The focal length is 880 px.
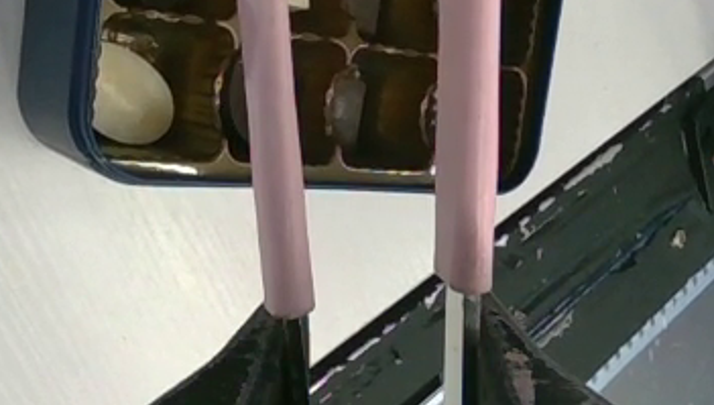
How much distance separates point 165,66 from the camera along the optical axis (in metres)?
0.284

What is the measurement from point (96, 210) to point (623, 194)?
0.948 ft

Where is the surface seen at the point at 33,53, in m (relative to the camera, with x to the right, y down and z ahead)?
(-0.098, -0.045, 0.269)

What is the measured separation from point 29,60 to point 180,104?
0.155ft

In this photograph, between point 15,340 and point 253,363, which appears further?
point 15,340

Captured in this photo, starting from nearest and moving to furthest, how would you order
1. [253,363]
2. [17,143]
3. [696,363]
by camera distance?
[253,363] < [17,143] < [696,363]

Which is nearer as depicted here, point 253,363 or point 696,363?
point 253,363

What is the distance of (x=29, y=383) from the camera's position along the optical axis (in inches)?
12.08

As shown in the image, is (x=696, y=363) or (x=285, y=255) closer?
(x=285, y=255)

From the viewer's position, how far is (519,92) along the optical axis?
0.336m

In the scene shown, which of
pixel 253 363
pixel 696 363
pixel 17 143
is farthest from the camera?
pixel 696 363

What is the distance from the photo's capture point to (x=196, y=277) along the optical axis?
1.104 feet

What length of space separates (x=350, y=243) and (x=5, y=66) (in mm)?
156

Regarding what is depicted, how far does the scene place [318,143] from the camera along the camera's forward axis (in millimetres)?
300

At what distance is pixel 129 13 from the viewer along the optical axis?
266 millimetres

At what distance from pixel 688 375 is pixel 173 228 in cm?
36.7

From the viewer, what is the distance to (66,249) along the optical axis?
0.305m

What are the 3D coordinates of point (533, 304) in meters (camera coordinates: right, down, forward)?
(0.091, 0.052, 0.451)

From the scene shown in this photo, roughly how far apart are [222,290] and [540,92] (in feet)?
0.474

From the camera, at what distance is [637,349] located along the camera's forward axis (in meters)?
0.510

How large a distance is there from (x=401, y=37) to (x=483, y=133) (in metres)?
0.213

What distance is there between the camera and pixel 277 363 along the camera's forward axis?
10.6 centimetres

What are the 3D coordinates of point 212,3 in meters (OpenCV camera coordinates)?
(-0.046, -0.064, 0.282)
